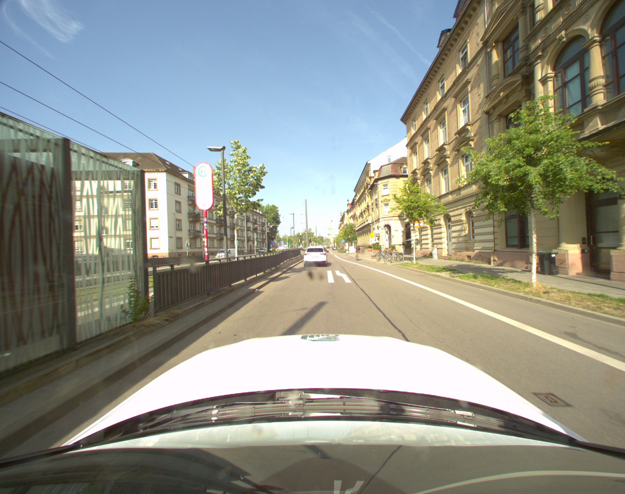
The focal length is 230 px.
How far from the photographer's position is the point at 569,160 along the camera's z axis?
18.4 feet

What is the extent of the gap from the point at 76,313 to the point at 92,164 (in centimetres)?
205

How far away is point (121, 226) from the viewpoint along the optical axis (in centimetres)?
377

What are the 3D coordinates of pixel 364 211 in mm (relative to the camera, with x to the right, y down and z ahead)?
(12182, -8605, 59183)

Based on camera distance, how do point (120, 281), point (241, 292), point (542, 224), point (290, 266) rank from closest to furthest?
point (120, 281), point (241, 292), point (542, 224), point (290, 266)

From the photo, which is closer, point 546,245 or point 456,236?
point 546,245

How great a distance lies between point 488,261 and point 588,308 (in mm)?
9732

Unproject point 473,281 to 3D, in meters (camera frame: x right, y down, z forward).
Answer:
(6.19, 1.38, 9.27)

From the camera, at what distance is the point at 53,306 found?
2.88 m

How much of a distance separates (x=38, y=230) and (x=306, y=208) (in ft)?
128

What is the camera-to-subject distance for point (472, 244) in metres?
16.0

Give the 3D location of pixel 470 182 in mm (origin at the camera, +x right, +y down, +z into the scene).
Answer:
(6111, -2472, 9292)

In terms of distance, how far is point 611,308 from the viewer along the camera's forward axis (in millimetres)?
5077

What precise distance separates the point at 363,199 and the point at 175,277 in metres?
59.5

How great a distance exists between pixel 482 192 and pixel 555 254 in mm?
4164

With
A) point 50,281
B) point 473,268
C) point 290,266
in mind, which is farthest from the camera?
point 290,266

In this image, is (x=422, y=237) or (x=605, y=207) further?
(x=422, y=237)

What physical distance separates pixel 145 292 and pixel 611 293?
10913mm

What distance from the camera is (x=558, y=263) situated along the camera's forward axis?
9323 millimetres

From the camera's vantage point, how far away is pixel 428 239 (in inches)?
882

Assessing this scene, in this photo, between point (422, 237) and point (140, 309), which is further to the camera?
point (422, 237)

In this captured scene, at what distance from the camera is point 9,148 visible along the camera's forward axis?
246 cm

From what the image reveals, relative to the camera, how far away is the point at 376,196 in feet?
148
